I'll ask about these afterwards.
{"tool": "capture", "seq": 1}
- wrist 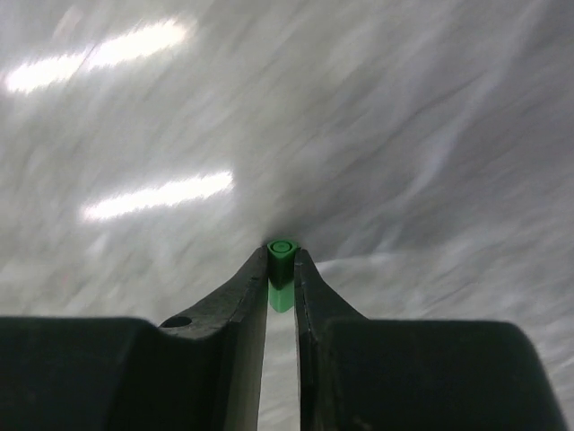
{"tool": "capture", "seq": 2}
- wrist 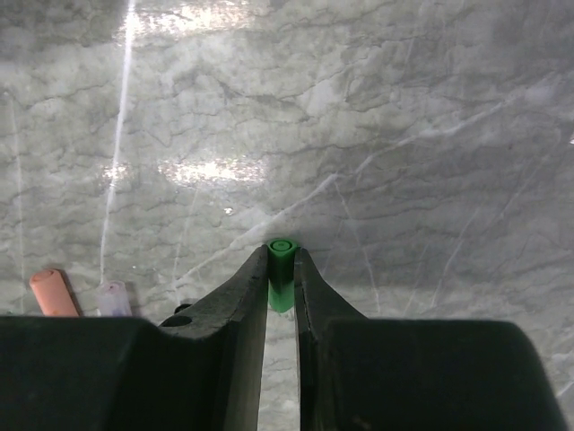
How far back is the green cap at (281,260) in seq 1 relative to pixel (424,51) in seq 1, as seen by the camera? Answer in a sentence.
Depth-wise, the green cap at (281,260) in seq 1 exceeds pixel (424,51) in seq 1 by 2.6 centimeters.
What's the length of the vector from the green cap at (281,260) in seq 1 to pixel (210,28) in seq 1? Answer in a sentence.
Measured in 3D, the distance from the green cap at (281,260) in seq 1 to pixel (210,28) in seq 1 is 8.3 centimeters.
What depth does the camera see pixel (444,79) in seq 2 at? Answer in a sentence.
Pixel (444,79) in seq 2 sits 11.6 centimeters from the camera.
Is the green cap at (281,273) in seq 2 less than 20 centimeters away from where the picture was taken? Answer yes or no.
yes
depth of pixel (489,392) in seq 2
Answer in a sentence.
The distance from the camera to pixel (489,392) in seq 2 comes out to 3.0 centimeters.
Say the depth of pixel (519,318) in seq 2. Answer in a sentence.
Pixel (519,318) in seq 2 is at a depth of 15.4 centimeters.
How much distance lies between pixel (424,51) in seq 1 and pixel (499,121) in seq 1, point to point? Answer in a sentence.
The direct distance between pixel (424,51) in seq 1 and pixel (499,121) in seq 1 works out to 3.7 centimeters.
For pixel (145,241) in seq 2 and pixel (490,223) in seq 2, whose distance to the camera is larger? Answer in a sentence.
Out of pixel (145,241) in seq 2 and pixel (490,223) in seq 2, the one further from the camera is pixel (145,241) in seq 2.
